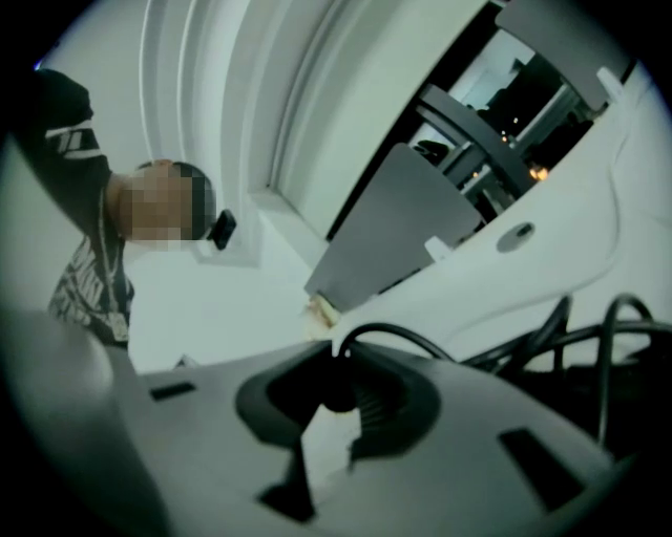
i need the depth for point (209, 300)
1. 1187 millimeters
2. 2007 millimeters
1.

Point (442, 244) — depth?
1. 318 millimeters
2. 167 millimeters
1.

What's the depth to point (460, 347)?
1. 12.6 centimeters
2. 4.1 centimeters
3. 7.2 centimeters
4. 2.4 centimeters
1.

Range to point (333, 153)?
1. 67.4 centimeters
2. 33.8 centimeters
1.

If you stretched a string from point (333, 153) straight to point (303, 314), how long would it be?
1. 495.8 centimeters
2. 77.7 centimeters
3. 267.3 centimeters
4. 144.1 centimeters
2.

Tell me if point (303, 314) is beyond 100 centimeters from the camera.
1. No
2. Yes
1.

